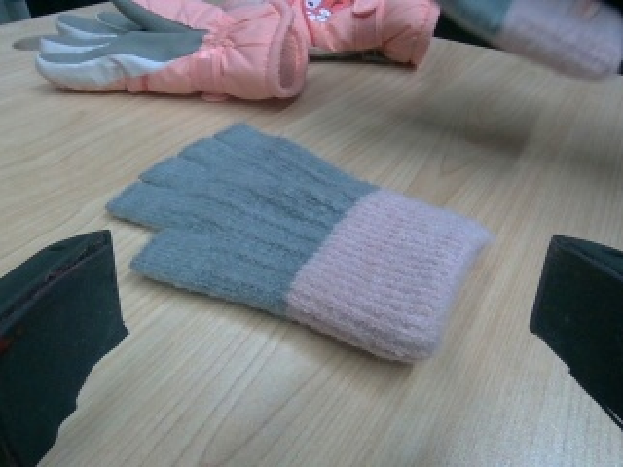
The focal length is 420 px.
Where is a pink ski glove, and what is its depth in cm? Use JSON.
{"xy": [205, 49], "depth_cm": 27.9}
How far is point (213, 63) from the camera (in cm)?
27.5
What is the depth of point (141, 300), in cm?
16.3
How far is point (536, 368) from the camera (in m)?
0.143
